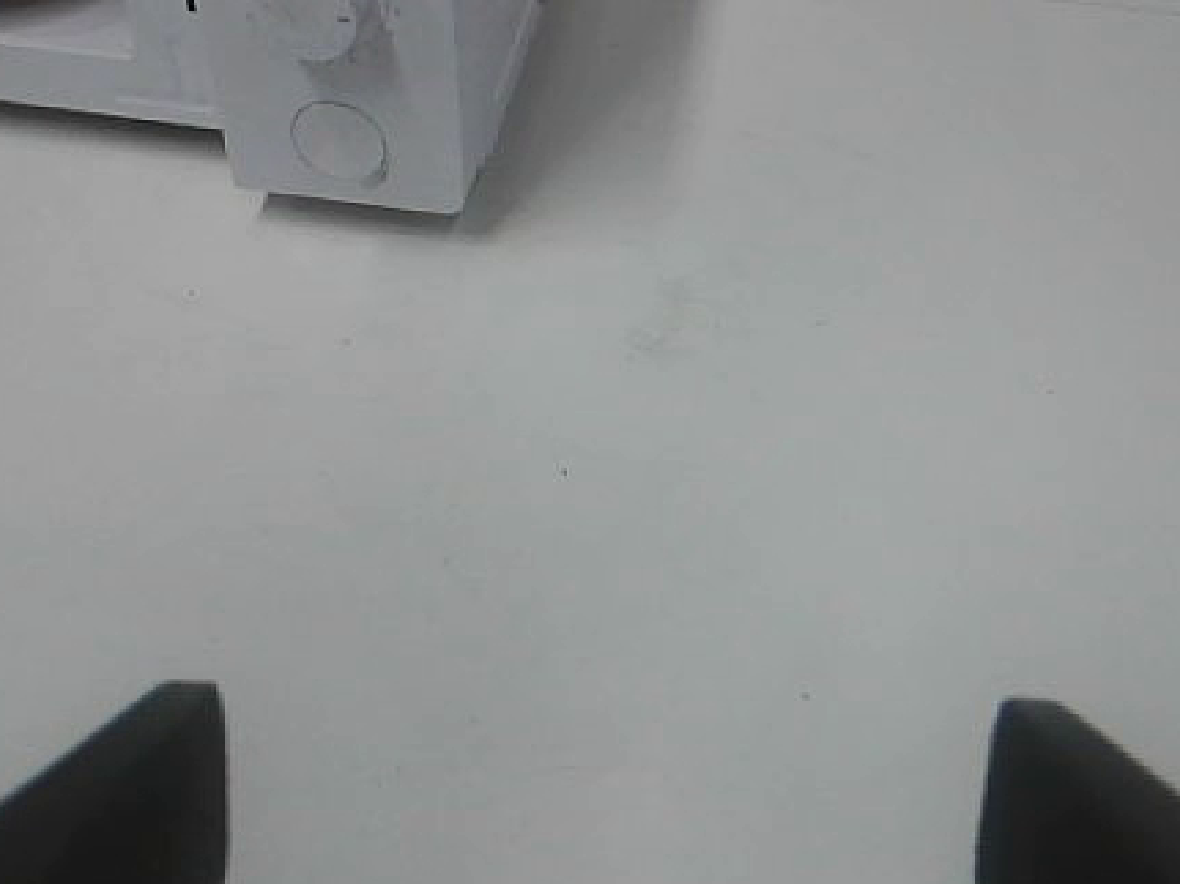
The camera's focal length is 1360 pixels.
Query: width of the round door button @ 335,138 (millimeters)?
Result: 35 mm.
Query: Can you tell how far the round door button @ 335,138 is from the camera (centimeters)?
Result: 51 cm.
